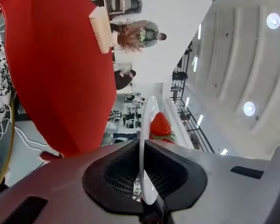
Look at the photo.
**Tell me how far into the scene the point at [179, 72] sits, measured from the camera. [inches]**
about 192.3 inches

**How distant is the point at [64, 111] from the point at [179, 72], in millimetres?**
about 5605 millimetres

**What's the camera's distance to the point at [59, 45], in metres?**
about 0.186 metres

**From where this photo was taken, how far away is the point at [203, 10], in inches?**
about 74.3 inches

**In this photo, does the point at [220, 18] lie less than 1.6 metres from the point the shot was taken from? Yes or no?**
no

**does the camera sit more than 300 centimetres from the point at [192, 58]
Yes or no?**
yes

